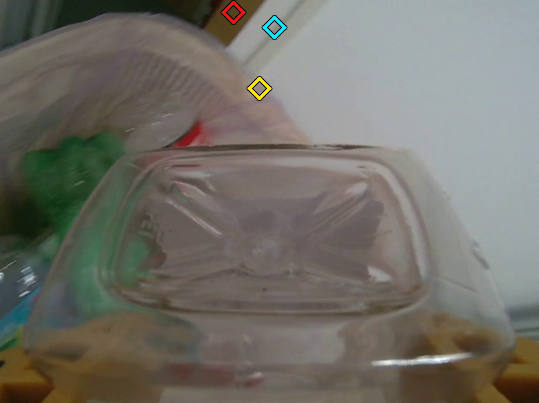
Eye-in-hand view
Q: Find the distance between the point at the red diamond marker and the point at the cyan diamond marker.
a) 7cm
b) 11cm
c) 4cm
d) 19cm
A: a
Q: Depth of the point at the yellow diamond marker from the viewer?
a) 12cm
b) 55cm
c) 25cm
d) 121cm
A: c
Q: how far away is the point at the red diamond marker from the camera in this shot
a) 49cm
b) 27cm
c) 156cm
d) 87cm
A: a
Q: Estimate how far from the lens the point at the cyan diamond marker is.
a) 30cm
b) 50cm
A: b
